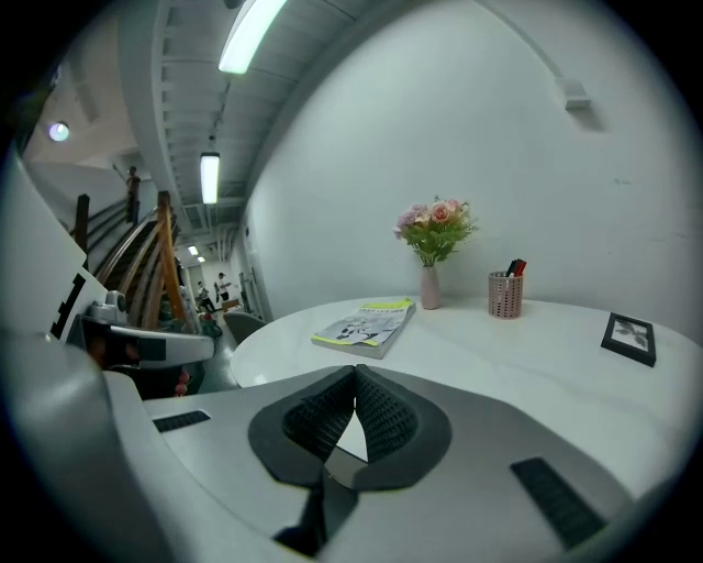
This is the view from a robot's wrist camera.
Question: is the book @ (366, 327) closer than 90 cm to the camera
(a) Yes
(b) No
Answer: (a) Yes

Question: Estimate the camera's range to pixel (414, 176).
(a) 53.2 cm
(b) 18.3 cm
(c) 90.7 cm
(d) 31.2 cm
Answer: (a) 53.2 cm

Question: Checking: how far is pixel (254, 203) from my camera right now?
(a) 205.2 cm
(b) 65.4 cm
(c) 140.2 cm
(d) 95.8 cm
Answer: (a) 205.2 cm

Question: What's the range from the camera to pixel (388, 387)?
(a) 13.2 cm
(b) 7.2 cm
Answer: (b) 7.2 cm

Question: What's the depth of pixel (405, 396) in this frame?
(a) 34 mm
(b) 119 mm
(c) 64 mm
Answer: (c) 64 mm

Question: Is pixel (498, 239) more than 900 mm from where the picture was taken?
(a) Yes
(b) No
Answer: (b) No

